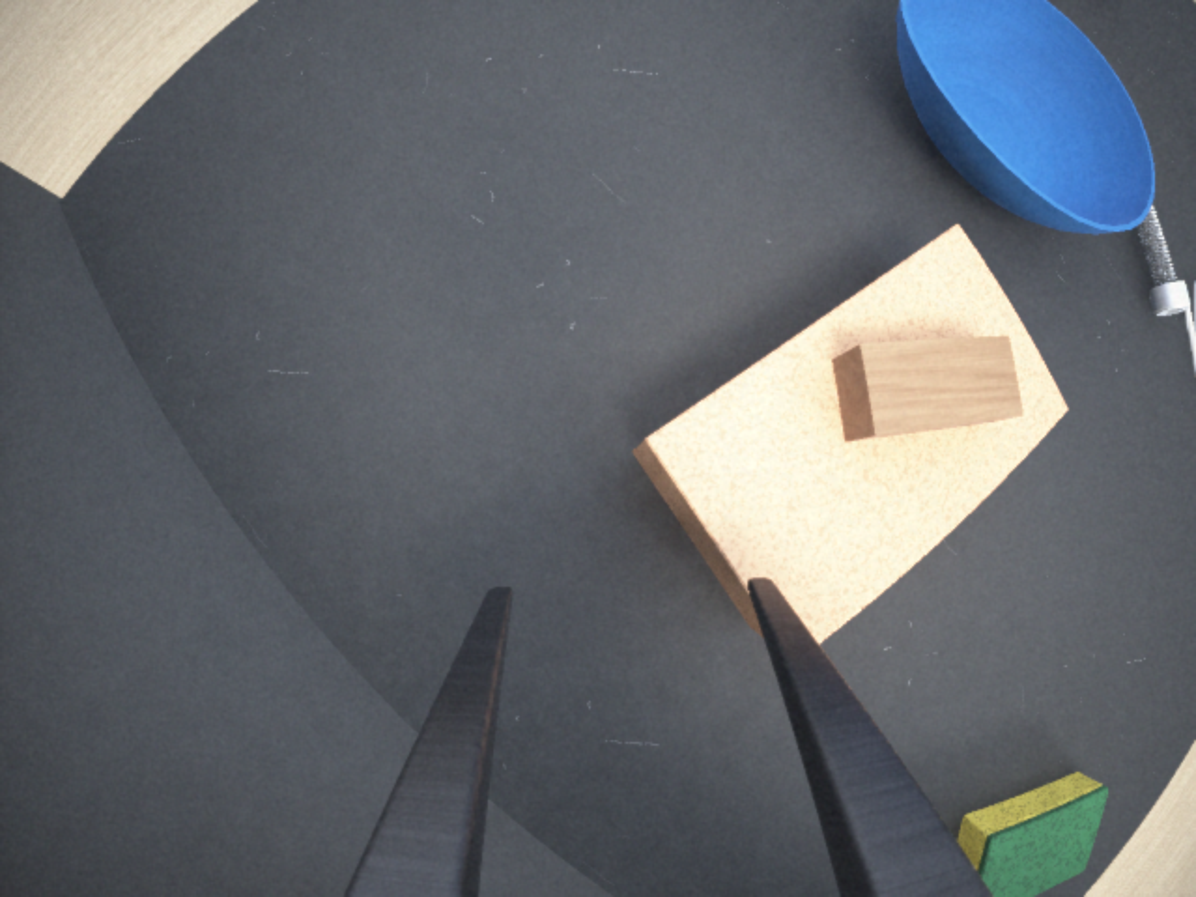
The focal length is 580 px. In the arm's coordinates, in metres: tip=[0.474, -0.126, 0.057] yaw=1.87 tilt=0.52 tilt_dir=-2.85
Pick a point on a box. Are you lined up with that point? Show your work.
Box: pixel (825, 486)
Spot straight below the gripper: (616, 554)
Error right in the image: about 0.070 m
Error up in the image: about 0.027 m
Image right, in the arm's axes = (cos(yaw), sin(yaw)) = (cos(1.87), sin(1.87)) = (-0.295, 0.956)
Image up, in the arm's axes = (-sin(yaw), cos(yaw)) = (-0.956, -0.295)
Move = error right * image right + error up * image up = 0.070 * (-0.295, 0.956) + 0.027 * (-0.956, -0.295) = (-0.046, 0.059) m
Goal = tip + move = (0.474, -0.126) + (-0.046, 0.059) = (0.428, -0.067) m
Length of the move = sqrt((-0.046)^2 + 0.059^2) = 0.075 m
Lined up (within 0.02 m)? 0.075 >= 0.02, so no
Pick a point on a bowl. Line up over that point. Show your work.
Bowl: pixel (1026, 111)
Spot straight below the gripper: (616, 554)
Error right in the image: about 0.280 m
Error up in the image: about 0.261 m
Image right, in the arm's axes = (cos(yaw), sin(yaw)) = (cos(1.87), sin(1.87)) = (-0.295, 0.956)
Image up, in the arm's axes = (-sin(yaw), cos(yaw)) = (-0.956, -0.295)
Move = error right * image right + error up * image up = 0.280 * (-0.295, 0.956) + 0.261 * (-0.956, -0.295) = (-0.332, 0.191) m
Goal = tip + move = (0.474, -0.126) + (-0.332, 0.191) = (0.142, 0.065) m
Length of the move = sqrt((-0.332)^2 + 0.191^2) = 0.383 m
Lined up to begin with (within 0.02 m)? 0.383 >= 0.02, so no
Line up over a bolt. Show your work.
Bolt: pixel (1161, 270)
Spot straight below the gripper: (616, 554)
Error right in the image: about 0.373 m
Error up in the image: about 0.155 m
Image right, in the arm's axes = (cos(yaw), sin(yaw)) = (cos(1.87), sin(1.87)) = (-0.295, 0.956)
Image up, in the arm's axes = (-sin(yaw), cos(yaw)) = (-0.956, -0.295)
Move = error right * image right + error up * image up = 0.373 * (-0.295, 0.956) + 0.155 * (-0.956, -0.295) = (-0.258, 0.311) m
Goal = tip + move = (0.474, -0.126) + (-0.258, 0.311) = (0.216, 0.185) m
Length of the move = sqrt((-0.258)^2 + 0.311^2) = 0.404 m
Lined up to begin with (within 0.02 m)? 0.404 >= 0.02, so no
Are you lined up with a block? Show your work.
Block: pixel (925, 385)
Spot straight below the gripper: (616, 554)
Error right in the image: about 0.099 m
Error up in the image: about 0.057 m
Image right, in the arm's axes = (cos(yaw), sin(yaw)) = (cos(1.87), sin(1.87)) = (-0.295, 0.956)
Image up, in the arm's axes = (-sin(yaw), cos(yaw)) = (-0.956, -0.295)
Move = error right * image right + error up * image up = 0.099 * (-0.295, 0.956) + 0.057 * (-0.956, -0.295) = (-0.084, 0.078) m
Goal = tip + move = (0.474, -0.126) + (-0.084, 0.078) = (0.390, -0.048) m
Length of the move = sqrt((-0.084)^2 + 0.078^2) = 0.115 m
Lined up (within 0.02 m)? 0.115 >= 0.02, so no
